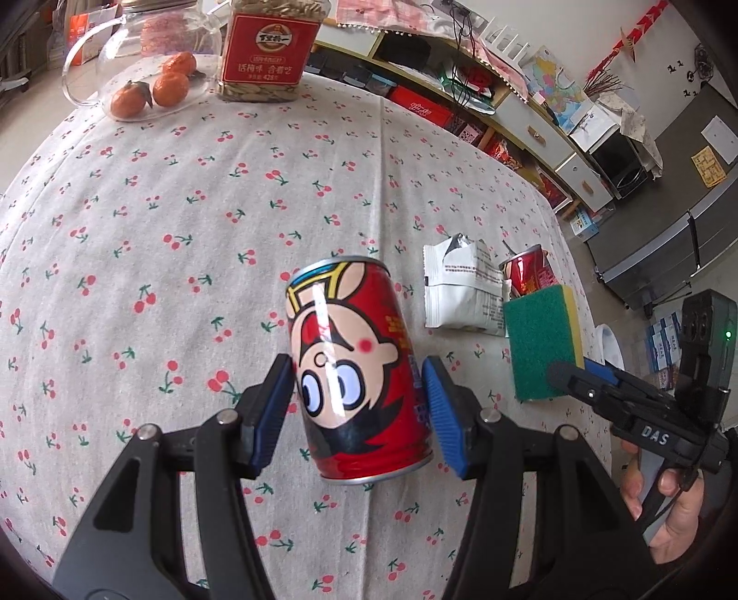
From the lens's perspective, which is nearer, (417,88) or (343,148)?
(343,148)

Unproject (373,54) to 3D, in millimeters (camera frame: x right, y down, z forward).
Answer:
(61, -873, 784)

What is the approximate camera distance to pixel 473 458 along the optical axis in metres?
0.064

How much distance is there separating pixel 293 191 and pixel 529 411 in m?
0.271

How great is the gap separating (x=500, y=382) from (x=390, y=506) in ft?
0.438

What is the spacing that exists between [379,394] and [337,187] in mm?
172

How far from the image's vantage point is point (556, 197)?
4.156ft

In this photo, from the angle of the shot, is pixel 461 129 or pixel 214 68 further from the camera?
pixel 461 129

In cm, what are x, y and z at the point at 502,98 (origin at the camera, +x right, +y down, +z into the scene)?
(59.9, -79.1, 85.7)

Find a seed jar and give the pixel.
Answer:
(265, 50)

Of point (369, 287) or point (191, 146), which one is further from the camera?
point (191, 146)

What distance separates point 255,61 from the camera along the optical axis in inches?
7.44

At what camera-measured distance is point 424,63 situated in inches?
33.47

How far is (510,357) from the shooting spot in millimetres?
220

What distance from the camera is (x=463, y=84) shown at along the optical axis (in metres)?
0.862

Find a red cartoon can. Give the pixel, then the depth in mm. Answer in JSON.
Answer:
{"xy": [355, 364], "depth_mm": 96}

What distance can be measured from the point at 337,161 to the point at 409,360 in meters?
0.191

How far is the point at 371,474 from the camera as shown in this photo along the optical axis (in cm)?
8.4

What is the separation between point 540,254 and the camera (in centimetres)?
23.6
